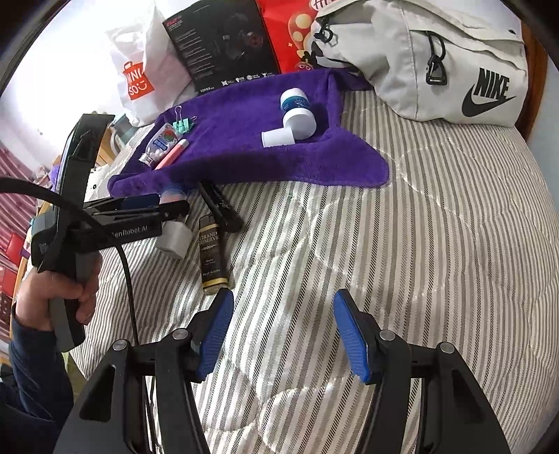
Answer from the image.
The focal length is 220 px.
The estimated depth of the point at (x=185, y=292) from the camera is 177 millimetres.
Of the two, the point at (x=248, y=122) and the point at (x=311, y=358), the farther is the point at (x=248, y=122).
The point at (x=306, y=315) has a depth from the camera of 145 millimetres.
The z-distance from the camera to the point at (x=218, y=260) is 173 millimetres.
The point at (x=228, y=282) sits 172 millimetres from the camera.
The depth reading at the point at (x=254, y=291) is 163 millimetres.
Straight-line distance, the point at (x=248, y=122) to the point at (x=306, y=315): 263 millimetres.
